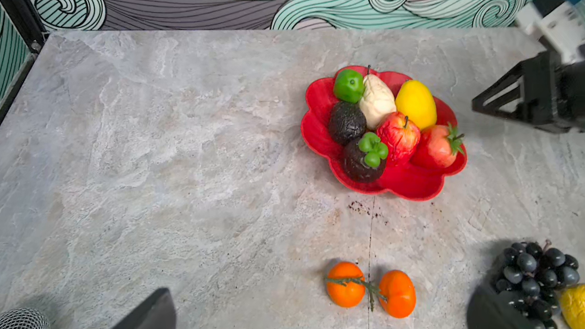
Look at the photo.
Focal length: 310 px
To bring the reddish fruit at (438, 150) toward the dark avocado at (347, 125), should the gripper drag it leftward in the image?
yes
Sliding the dark avocado away from the reddish fruit at (438, 150)? Push it left or right, as the camera sees it?
left
